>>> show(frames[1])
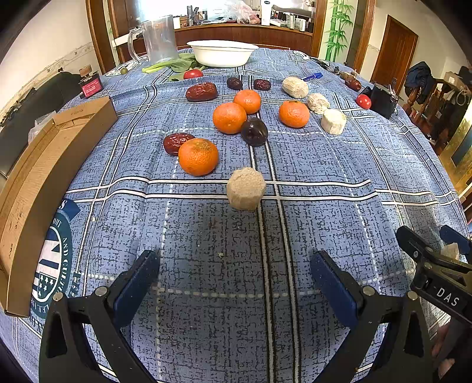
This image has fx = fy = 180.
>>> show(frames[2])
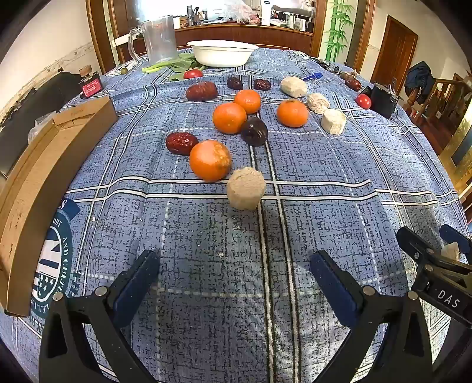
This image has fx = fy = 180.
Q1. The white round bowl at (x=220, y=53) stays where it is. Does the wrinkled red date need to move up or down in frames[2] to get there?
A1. up

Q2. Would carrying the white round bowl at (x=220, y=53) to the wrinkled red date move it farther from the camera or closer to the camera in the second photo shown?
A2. closer

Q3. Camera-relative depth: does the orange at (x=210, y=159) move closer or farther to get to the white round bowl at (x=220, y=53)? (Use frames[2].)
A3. farther

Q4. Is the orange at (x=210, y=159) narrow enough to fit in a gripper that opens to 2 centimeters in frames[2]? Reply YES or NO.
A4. NO

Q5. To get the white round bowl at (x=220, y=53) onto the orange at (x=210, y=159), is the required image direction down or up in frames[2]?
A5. down

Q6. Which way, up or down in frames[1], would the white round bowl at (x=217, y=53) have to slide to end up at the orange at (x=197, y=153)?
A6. down

